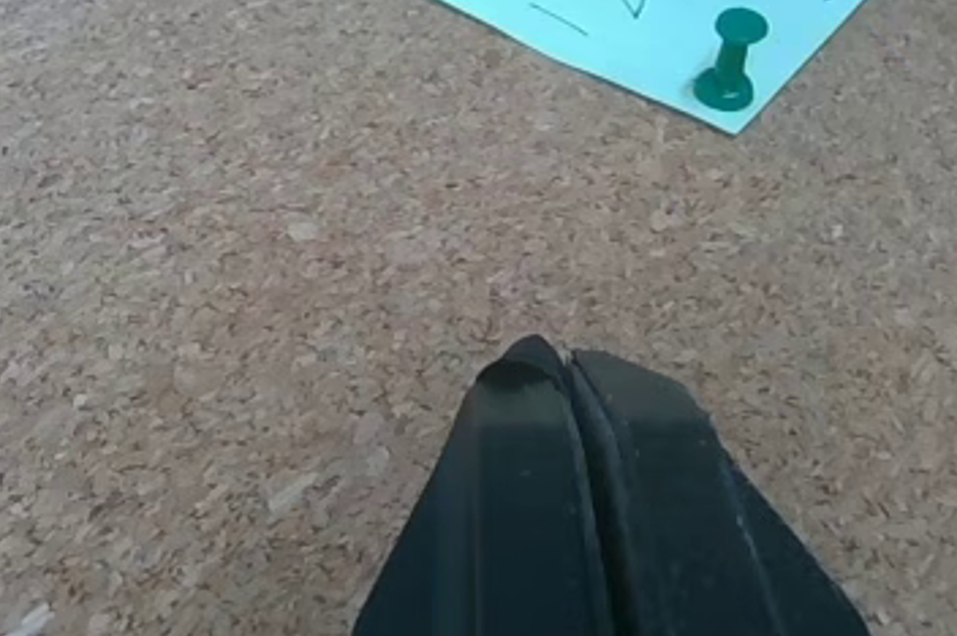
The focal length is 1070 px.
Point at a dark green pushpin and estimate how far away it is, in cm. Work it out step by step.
Position in the image: (727, 66)
Edge pixels: (717, 108), (751, 10)
Apparent size = sqrt((751 - 717)^2 + (108 - 10)^2) = 104 px
Real size ≈ 1.5 cm
Distance = focal length * real size / apparent size = 1070 * 1.5 / 104 = 15.4 cm
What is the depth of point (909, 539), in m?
0.10
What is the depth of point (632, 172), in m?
0.14
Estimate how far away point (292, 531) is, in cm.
10.1
